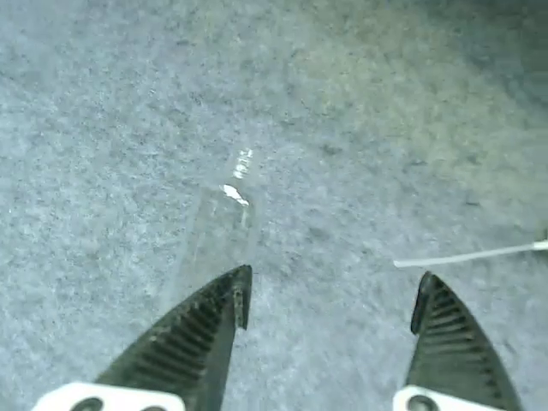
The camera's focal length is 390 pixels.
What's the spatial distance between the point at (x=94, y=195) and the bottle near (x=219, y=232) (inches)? 3.3
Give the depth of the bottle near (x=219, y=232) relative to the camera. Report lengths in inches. 9.6
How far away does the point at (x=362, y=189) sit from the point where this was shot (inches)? 9.6
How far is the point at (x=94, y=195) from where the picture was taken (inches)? 9.8
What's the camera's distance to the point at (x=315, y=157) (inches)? 9.7
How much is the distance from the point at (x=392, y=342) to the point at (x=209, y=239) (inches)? 5.1
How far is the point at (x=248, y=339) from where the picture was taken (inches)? 9.3
